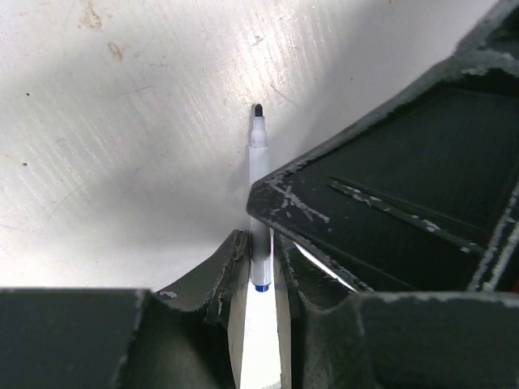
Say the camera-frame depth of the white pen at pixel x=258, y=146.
Around 13.7 cm.
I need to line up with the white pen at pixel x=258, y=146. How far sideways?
I'd say 0.1 cm to the left.
